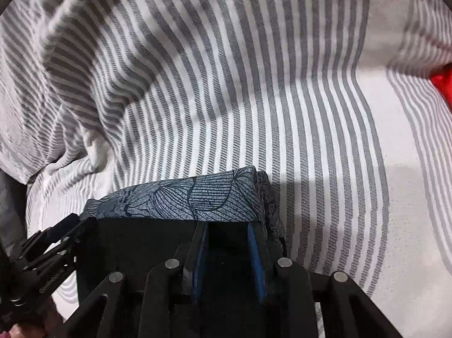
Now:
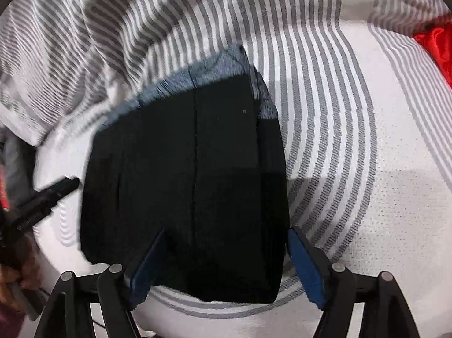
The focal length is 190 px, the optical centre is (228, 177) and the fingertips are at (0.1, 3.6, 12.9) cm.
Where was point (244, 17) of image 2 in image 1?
[240, 73]
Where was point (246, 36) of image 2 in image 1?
[243, 99]
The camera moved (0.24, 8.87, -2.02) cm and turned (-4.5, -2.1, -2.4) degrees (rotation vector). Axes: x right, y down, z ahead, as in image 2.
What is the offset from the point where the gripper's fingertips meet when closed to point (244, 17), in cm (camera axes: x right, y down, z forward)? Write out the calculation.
Same point in image 1: (240, 73)
Lens distortion: too large to triangulate
Estimated depth ≈ 16.8 cm
Right of the camera ≈ 1.9 cm
Down from the camera ≈ -19.6 cm
Offset = (right, down, depth) − fingertips = (1.9, -19.6, 16.8) − (0.1, 3.6, 12.9) = (1.8, -23.2, 3.9) cm
Between the fingers? no
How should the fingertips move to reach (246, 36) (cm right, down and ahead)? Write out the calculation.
Same point in image 1: (243, 99)
Lens distortion: too large to triangulate
Estimated depth ≈ 19.3 cm
Right of the camera ≈ 2.3 cm
Down from the camera ≈ -18.3 cm
Offset = (right, down, depth) − fingertips = (2.3, -18.3, 19.3) − (0.1, 3.6, 12.9) = (2.2, -21.9, 6.4) cm
Between the fingers? no
